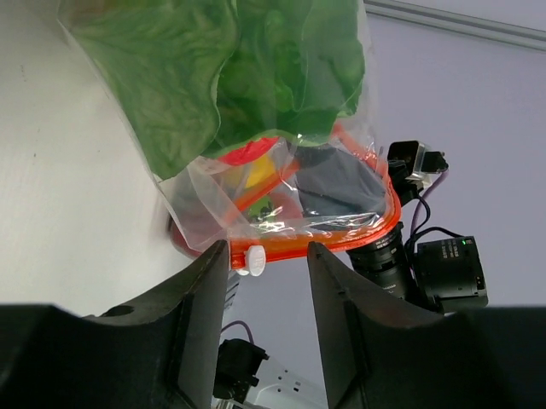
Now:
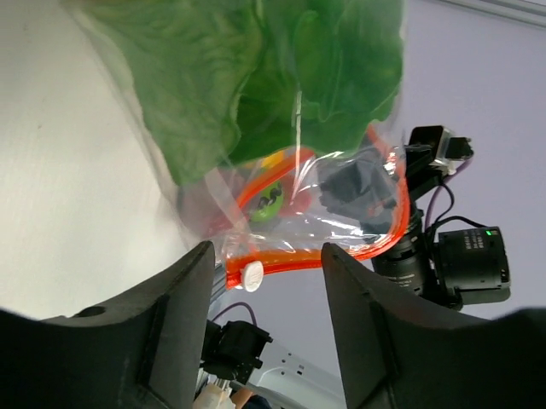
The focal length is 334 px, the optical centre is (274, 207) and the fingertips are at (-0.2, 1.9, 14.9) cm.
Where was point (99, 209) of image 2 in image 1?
[95, 221]
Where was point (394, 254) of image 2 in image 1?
[375, 265]
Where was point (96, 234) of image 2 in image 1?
[93, 247]
